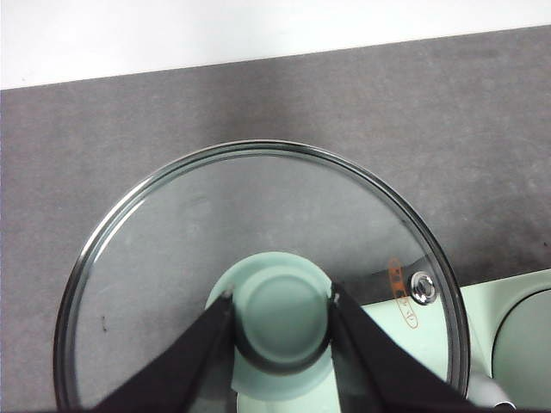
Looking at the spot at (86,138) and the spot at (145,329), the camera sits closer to the spot at (145,329).
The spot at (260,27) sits 44cm from the camera.
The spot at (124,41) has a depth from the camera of 42cm.
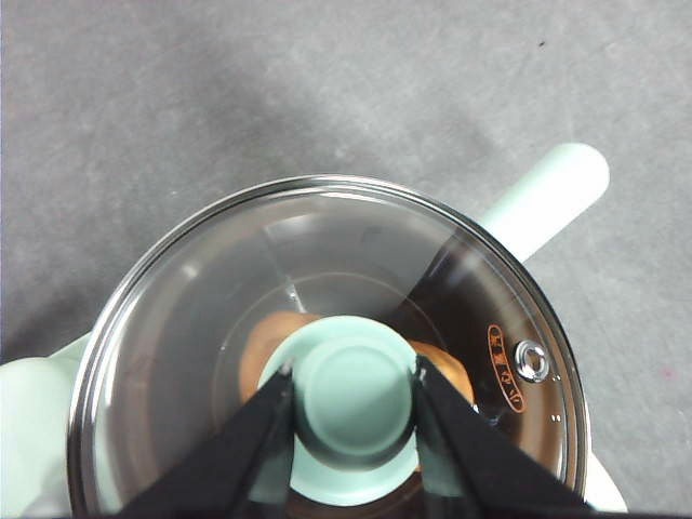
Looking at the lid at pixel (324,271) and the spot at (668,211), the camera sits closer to the lid at pixel (324,271).
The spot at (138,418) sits 16cm from the camera.
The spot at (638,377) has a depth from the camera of 33cm.
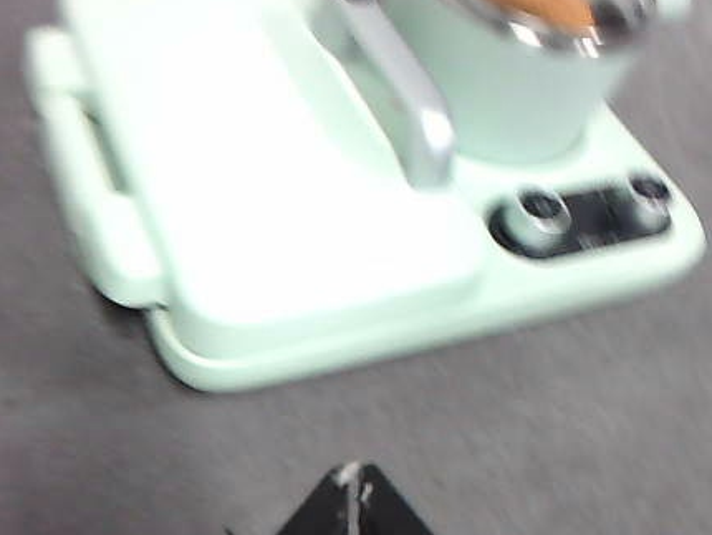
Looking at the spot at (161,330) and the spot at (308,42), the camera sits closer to the spot at (161,330).
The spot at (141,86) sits 39cm from the camera.
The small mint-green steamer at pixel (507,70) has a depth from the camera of 42cm.
